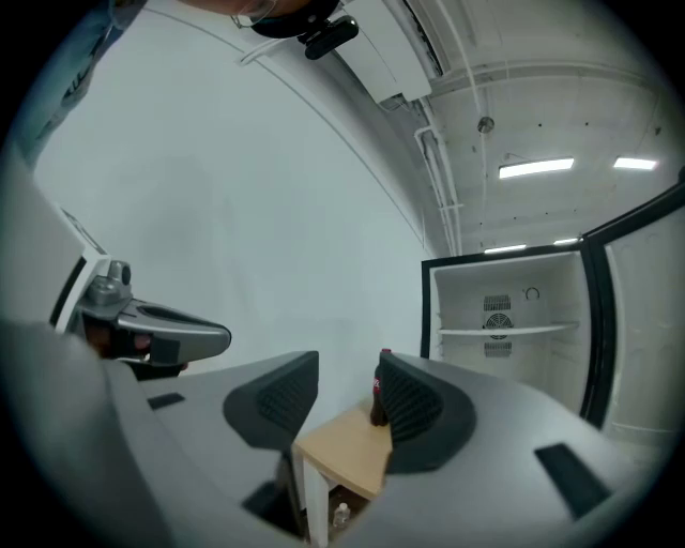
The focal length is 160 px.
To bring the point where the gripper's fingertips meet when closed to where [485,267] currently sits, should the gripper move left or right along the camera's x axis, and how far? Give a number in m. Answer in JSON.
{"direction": "right", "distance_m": 0.328}

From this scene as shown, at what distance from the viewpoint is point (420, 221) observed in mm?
2390

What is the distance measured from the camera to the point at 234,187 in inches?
15.84

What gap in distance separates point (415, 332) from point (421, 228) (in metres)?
1.579

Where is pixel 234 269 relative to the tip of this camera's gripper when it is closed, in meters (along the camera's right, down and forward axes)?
(-0.304, -0.058, 0.290)

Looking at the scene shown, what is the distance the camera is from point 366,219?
3.304 feet

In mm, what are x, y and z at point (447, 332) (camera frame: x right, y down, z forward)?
(250, 152, 350)

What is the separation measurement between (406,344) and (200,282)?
154.2 cm

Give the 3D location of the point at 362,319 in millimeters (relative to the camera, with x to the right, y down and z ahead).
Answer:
(81, 259, 843)

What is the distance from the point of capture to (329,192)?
29.33 inches

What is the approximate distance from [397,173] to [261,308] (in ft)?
6.962

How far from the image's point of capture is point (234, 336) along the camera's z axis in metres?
0.369

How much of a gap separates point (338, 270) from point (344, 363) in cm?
43.2

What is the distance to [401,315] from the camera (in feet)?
4.376

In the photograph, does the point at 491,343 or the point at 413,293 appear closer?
the point at 491,343

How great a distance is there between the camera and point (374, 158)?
1293mm

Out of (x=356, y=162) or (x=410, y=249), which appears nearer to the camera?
(x=356, y=162)

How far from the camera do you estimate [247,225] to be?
1.426 ft

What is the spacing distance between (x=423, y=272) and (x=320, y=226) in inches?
18.34

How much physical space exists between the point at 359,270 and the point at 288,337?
509 millimetres

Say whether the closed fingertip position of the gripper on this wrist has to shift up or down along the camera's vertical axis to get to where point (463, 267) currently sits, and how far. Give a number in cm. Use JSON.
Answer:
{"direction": "up", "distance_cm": 6.3}

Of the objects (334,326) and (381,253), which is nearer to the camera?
(334,326)

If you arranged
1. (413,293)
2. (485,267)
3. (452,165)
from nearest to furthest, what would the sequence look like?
(485,267)
(413,293)
(452,165)

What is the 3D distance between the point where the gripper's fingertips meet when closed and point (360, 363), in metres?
0.804

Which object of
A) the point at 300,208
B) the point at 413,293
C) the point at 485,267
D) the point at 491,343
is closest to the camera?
the point at 485,267

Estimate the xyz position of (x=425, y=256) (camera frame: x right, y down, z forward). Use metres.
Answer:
(1.242, -0.235, 2.421)

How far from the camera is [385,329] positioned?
1055 millimetres
